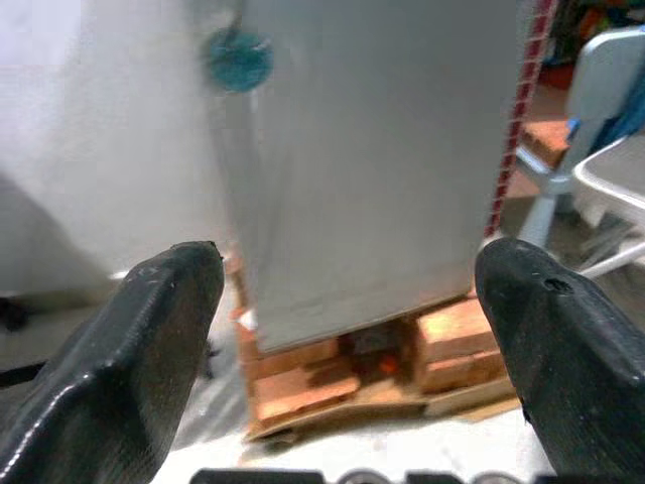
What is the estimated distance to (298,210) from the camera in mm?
597

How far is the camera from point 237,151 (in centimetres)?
52.4

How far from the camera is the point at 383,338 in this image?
3.336ft

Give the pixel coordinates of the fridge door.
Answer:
(374, 152)

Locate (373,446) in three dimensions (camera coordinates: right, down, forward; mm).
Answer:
(99, 409, 828)

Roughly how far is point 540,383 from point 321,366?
0.857m

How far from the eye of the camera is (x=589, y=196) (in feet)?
2.697

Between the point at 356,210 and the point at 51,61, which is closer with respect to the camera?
the point at 356,210

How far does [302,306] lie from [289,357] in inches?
8.03

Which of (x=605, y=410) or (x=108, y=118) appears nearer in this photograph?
(x=605, y=410)

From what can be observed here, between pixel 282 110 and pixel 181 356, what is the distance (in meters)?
0.470

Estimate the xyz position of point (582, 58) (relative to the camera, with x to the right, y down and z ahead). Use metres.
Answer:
(0.556, -0.400, 0.875)

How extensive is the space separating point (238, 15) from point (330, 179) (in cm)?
23.5

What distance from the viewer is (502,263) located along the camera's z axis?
92 millimetres

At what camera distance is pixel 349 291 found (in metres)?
0.737

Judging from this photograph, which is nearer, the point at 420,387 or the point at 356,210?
the point at 356,210

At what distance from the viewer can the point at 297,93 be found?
501mm

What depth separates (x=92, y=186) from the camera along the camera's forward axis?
994 mm

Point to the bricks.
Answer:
[449,342]
